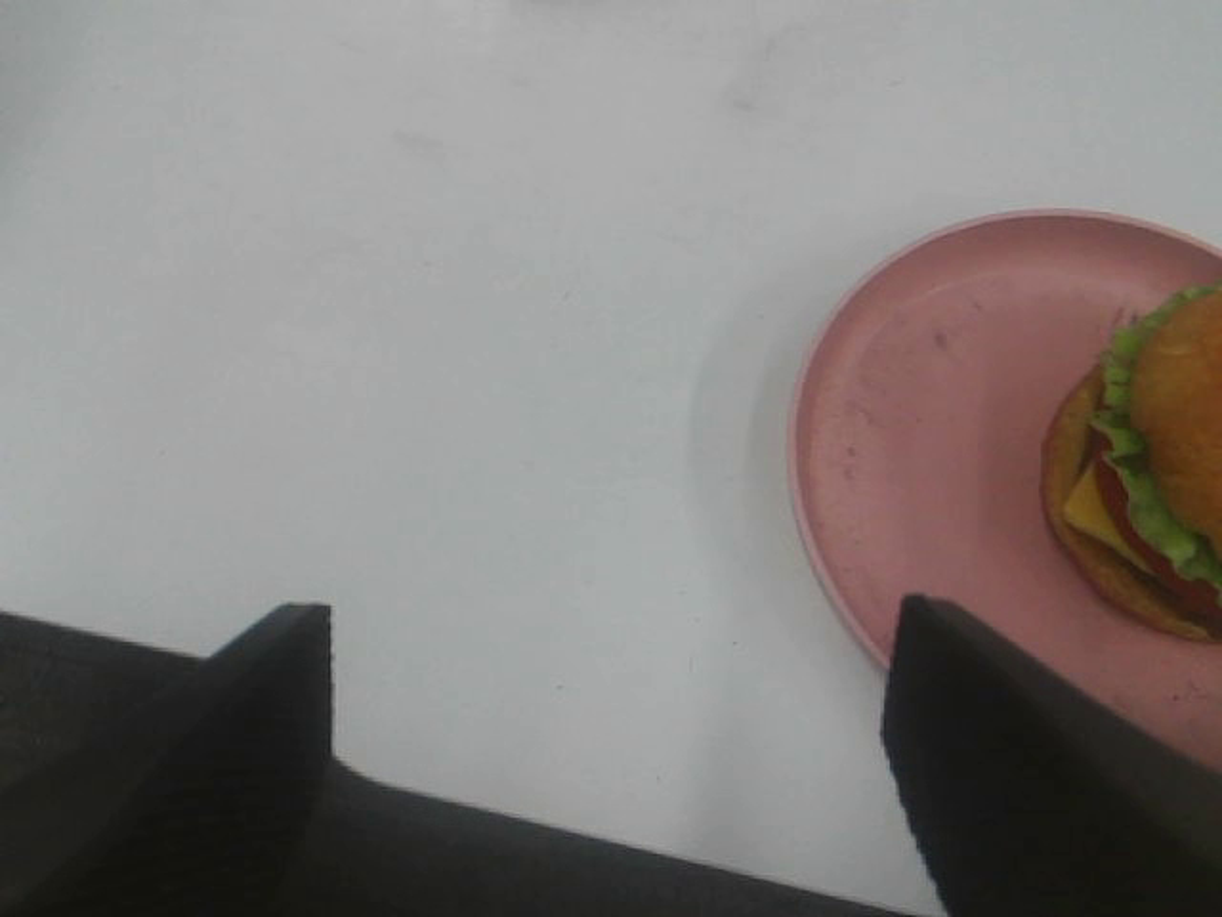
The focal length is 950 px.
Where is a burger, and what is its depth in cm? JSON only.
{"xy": [1131, 482], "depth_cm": 28.4}
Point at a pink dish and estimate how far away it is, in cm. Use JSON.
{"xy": [944, 363], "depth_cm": 36.4}
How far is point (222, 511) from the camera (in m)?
0.35
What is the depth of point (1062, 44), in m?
0.43
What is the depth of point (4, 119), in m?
0.42
